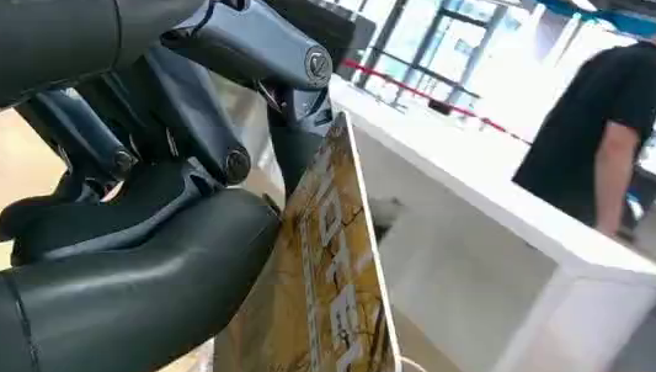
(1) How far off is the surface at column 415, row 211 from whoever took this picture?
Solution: About 834mm
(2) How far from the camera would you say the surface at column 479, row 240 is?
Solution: About 744mm
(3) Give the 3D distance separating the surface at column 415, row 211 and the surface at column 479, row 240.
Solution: About 121mm
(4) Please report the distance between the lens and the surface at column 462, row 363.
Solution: About 729mm
